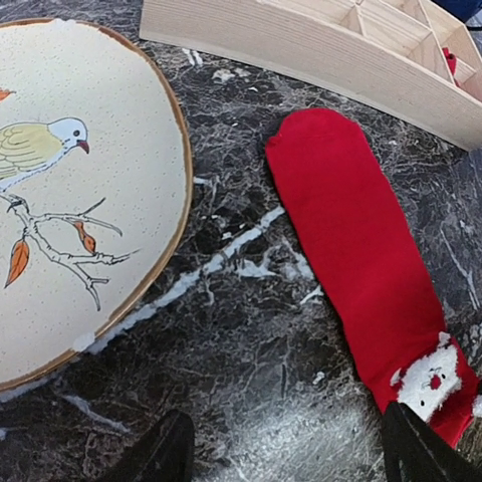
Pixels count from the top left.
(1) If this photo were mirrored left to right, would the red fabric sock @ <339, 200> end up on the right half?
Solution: no
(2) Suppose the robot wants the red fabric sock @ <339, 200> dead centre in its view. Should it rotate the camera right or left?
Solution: right
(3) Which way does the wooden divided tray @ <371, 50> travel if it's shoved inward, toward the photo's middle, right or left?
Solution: left
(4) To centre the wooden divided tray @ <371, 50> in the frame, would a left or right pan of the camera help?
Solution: right
